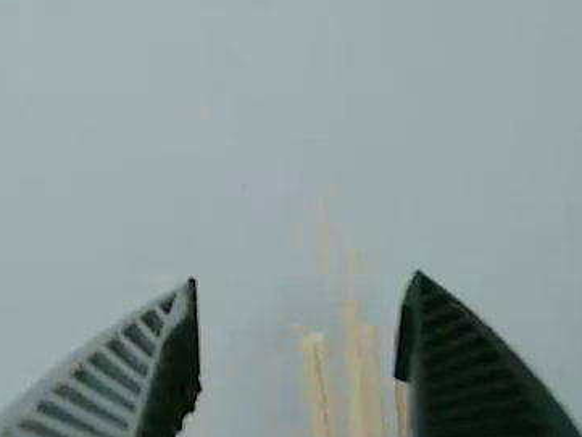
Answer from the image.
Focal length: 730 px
Depth of the point at (97,273) from the viewer? Answer in centimetres. Answer: 40.7
Distance of the point at (339,287) from camera < 25 cm? Answer: No
Tell me the distance from the camera to the point at (149,97). Answer in centimetres. Answer: 37.5
Along the viewing direction, how far away is the point at (128,249)? Answer in centimetres. Answer: 40.2
The point at (137,292): more than 70 cm from the lens or not? Answer: No
What distance is the point at (436,29) from the camera at? Answer in centimetres. Answer: 36.9
